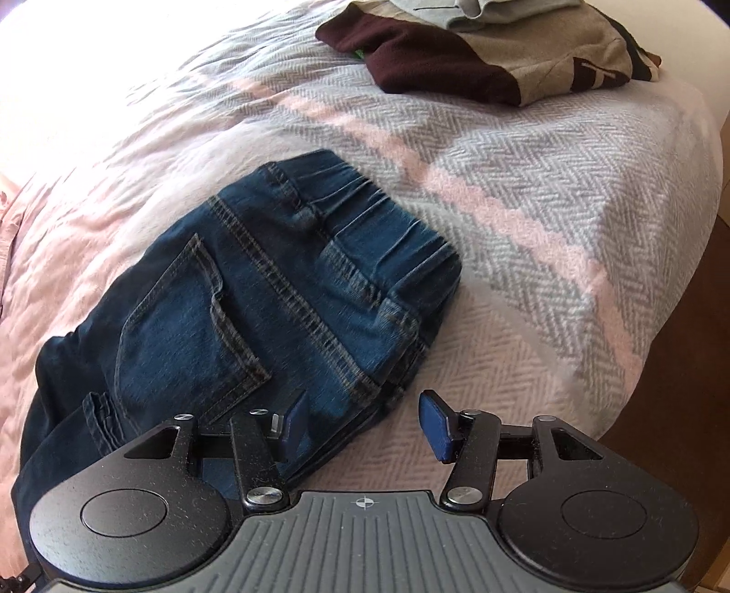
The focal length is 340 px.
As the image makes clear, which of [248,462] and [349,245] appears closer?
[248,462]

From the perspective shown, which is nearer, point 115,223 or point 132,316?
point 132,316

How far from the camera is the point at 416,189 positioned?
25.7 cm

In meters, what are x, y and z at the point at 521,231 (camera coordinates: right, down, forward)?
(0.106, -0.054, 0.207)

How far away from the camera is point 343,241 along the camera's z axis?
197mm

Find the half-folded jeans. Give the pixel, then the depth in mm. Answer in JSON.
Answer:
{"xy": [254, 292], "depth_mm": 198}

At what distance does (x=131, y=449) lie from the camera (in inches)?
2.46

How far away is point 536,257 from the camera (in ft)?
0.64

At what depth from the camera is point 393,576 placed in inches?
1.49

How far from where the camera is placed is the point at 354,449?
173mm

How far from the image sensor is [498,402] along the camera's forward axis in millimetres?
162

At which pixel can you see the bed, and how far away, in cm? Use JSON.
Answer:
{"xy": [548, 219], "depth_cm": 20.0}

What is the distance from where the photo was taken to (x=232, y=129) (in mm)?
362

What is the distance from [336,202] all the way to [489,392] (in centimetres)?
14.8

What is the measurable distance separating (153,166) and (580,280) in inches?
20.95

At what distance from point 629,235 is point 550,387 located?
0.412 ft

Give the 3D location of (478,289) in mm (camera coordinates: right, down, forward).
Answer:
(69, -13, 197)

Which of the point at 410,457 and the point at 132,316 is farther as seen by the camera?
the point at 132,316

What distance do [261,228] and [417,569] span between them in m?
0.21
